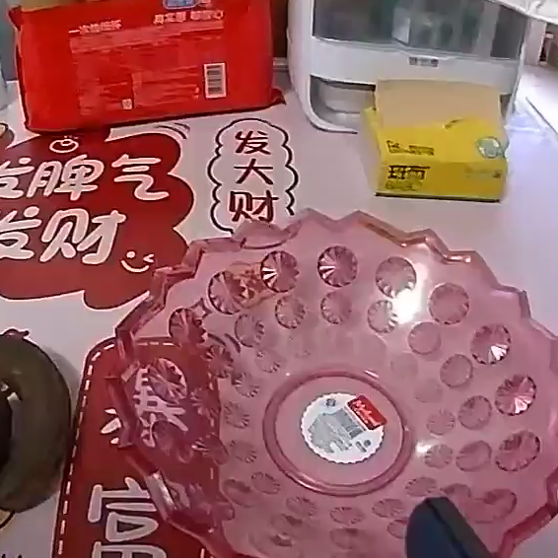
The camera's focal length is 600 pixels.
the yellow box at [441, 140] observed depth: 50.9 centimeters
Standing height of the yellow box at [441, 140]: 8.4 centimeters
